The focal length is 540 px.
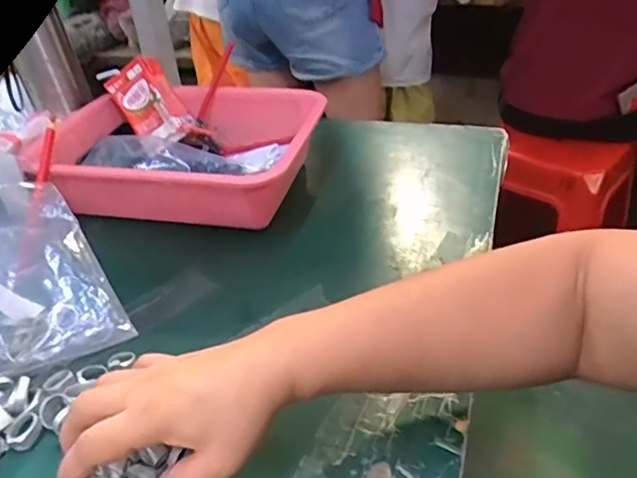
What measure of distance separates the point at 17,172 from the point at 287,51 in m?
0.68

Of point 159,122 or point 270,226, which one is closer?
point 270,226

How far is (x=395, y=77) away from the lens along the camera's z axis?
4.408 ft

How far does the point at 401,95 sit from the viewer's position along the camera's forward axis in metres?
1.26

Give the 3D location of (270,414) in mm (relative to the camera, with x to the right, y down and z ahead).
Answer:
(-27, 99, 303)

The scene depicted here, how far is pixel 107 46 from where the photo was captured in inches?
74.73

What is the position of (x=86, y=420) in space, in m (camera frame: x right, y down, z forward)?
(-0.135, 0.105, 0.311)

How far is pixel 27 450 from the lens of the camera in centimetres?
37.0

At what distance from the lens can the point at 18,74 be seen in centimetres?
65.3

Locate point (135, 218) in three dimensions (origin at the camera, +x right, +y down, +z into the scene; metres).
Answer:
(-0.197, -0.022, 0.577)

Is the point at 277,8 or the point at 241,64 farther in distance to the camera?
the point at 241,64

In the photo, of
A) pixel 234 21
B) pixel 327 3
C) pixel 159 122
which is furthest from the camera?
pixel 234 21

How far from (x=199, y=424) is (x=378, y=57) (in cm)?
89.8

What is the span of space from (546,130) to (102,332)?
1.06m

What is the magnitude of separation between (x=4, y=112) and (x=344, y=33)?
58.3 centimetres

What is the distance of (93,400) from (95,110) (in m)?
0.45

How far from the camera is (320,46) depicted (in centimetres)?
103.0

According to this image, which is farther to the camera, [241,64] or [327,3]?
[241,64]

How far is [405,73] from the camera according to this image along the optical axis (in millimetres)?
1316

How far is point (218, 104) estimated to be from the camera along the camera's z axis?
0.67 meters

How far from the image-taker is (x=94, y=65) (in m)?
1.96

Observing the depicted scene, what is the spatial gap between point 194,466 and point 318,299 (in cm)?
20.3

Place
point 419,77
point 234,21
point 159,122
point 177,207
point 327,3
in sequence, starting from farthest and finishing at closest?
point 419,77
point 234,21
point 327,3
point 159,122
point 177,207
